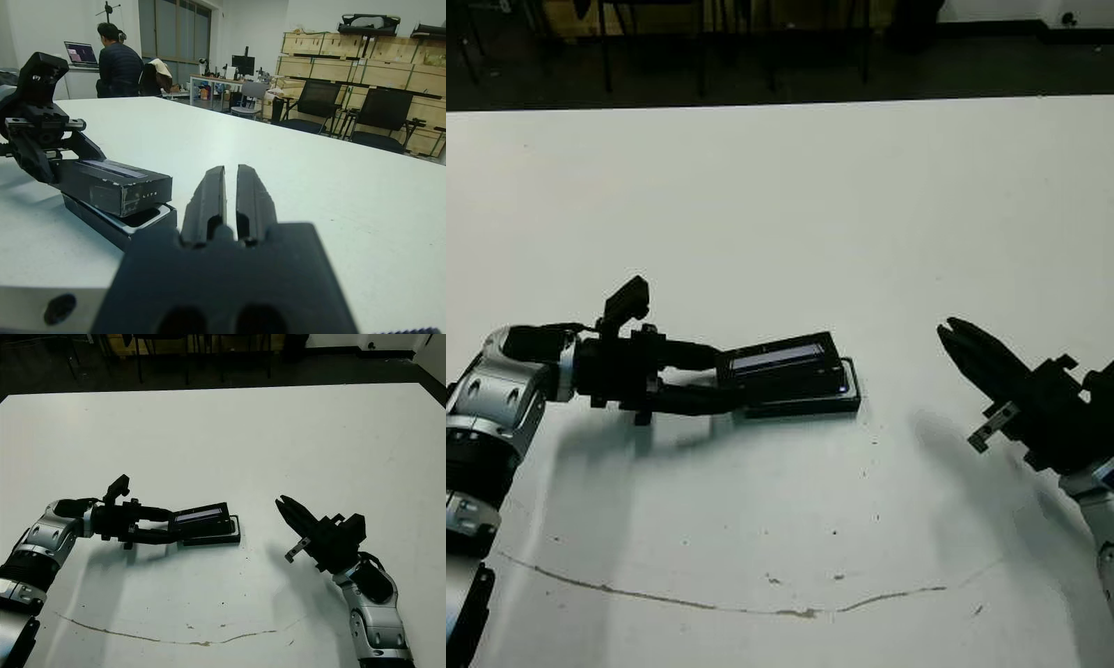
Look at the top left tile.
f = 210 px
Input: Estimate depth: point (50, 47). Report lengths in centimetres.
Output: 281.7 cm
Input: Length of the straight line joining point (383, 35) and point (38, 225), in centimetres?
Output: 323.4 cm
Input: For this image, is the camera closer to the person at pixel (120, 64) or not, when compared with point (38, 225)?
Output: nope
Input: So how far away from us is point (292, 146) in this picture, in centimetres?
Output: 48.5 cm
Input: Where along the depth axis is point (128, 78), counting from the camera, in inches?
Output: 84.1 in
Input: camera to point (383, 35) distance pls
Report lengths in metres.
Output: 2.245 m
